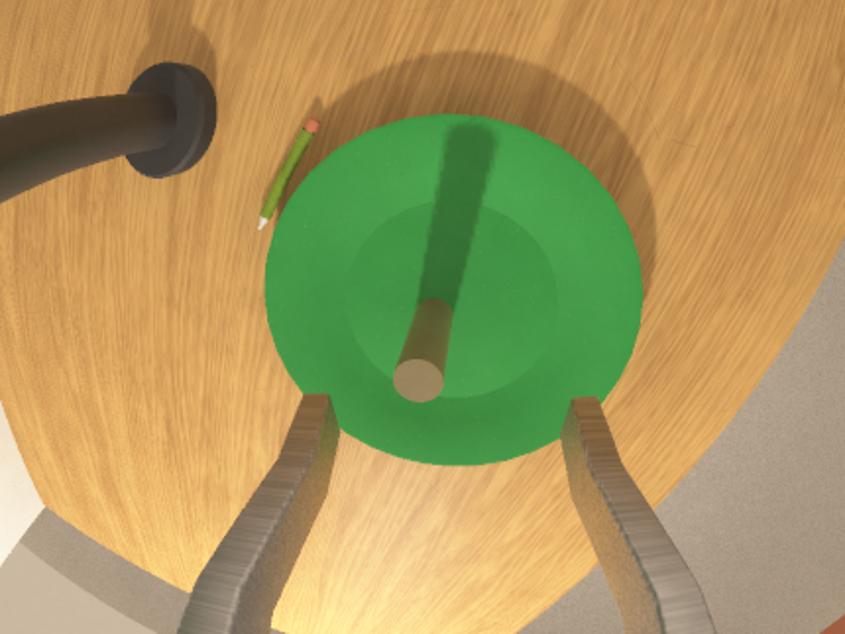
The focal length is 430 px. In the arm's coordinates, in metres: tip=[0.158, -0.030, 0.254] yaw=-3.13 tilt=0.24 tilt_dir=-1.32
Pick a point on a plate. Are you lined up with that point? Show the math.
Plate: pixel (464, 248)
Where the gripper would land: (465, 268)
Gap right in the image ≈ -0.001 m
Gap up in the image ≈ 0.014 m
Image right, in the arm's axes = (cos(yaw), sin(yaw)) = (cos(-3.13), sin(-3.13)) = (-1.000, -0.012)
Image up, in the arm's axes = (-sin(yaw), cos(yaw)) = (0.012, -1.000)
Move = gap right × image right + gap up × image up = -0.001 × (-1.000, -0.012) + 0.014 × (0.012, -1.000) = (0.001, -0.014) m
Goal = tip + move = (0.158, -0.030) + (0.001, -0.014) = (0.159, -0.044) m
Distance to move = √(0.001² + (-0.014)²) = 0.014 m
Lined up (within 0.02 m)? 0.014 < 0.02, so yes
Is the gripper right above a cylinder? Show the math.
Cylinder: pixel (425, 352)
Where the gripper would land: (465, 268)
Gap right in the image ≈ -0.019 m
Gap up in the image ≈ -0.024 m
Image right, in the arm's axes = (cos(yaw), sin(yaw)) = (cos(-3.13), sin(-3.13)) = (-1.000, -0.012)
Image up, in the arm's axes = (-sin(yaw), cos(yaw)) = (0.012, -1.000)
Move = gap right × image right + gap up × image up = -0.019 × (-1.000, -0.012) + (-0.024) × (0.012, -1.000) = (0.019, 0.024) m
Goal = tip + move = (0.158, -0.030) + (0.019, 0.024) = (0.177, -0.006) m
Distance to move = √(0.019² + 0.024²) = 0.031 m
Lined up (within 0.02 m)? 0.031 ≥ 0.02, so no
